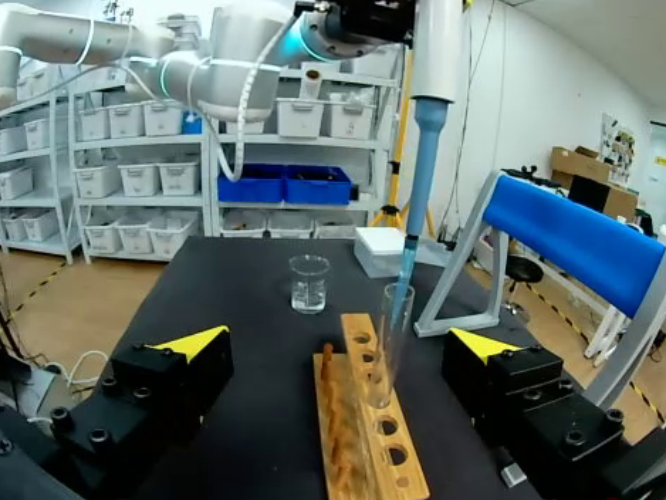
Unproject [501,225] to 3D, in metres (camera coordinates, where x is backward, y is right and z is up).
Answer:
(-0.339, 0.216, 0.029)

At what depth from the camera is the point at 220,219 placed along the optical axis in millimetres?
1977

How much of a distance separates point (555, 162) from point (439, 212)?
1502 mm

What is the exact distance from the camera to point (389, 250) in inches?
23.95

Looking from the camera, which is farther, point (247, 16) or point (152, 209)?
point (152, 209)

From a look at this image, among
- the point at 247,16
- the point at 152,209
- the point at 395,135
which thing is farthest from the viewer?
the point at 152,209

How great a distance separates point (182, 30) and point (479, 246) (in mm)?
2887

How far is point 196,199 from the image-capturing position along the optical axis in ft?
6.049

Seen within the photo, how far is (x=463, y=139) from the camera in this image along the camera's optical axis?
2.379 metres

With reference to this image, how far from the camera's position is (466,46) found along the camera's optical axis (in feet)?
6.658

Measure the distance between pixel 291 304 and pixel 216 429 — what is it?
273 millimetres

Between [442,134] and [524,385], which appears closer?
[524,385]

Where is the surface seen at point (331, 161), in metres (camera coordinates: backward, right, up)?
(-2.351, -0.013, 0.716)

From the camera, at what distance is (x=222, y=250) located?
697 millimetres

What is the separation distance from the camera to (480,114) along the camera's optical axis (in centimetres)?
233.5

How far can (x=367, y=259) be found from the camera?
2.095 ft

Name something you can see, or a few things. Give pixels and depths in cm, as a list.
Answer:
- pipette [433, 23]: 11.7 cm

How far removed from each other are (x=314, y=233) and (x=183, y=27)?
5.749 feet
